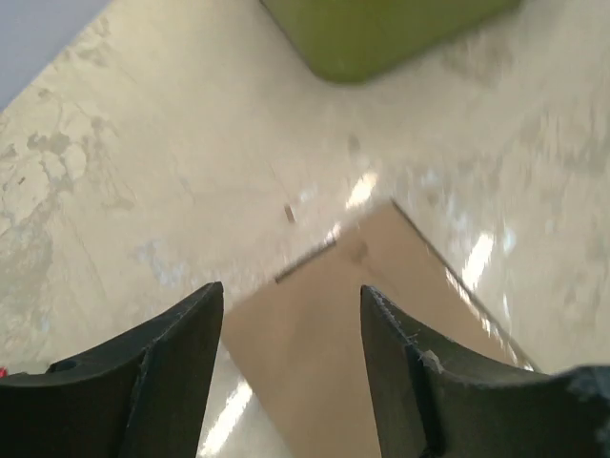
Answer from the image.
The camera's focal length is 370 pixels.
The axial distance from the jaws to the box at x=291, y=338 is 4.9 centimeters.
